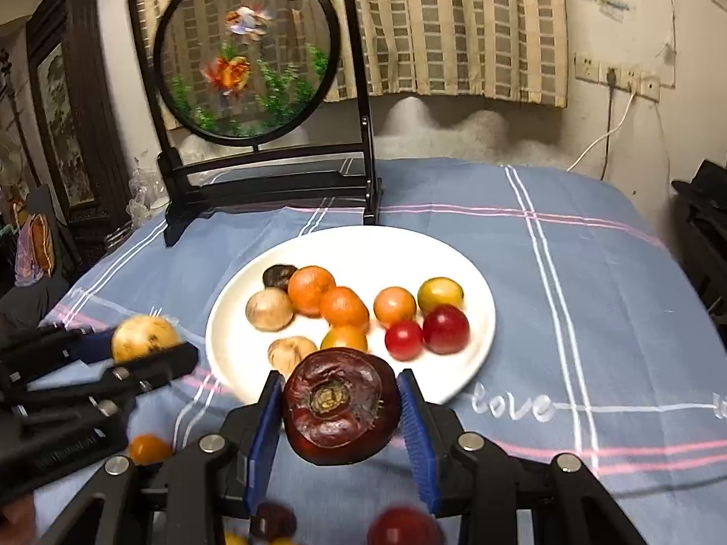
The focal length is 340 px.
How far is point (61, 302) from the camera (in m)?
0.401
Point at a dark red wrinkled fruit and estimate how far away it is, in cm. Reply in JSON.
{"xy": [340, 394], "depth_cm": 10.6}
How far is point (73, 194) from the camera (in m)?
1.310
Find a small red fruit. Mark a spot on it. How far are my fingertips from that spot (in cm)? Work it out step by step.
Where the fingertips would meet: pixel (346, 386), depth ≈ 12.9 cm
Small red fruit: pixel (403, 340), depth ≈ 25.7 cm
Ahead = object depth - fingertip depth = 25.7 - 12.9 = 12.8 cm
Right of the fingertips ≈ 4.6 cm
Down from the fingertips ≈ 0.0 cm
Straight-line distance = √(ahead² + right² + down²) = √(12.8² + 4.6² + 0.0²) = 13.6 cm
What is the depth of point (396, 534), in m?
0.142
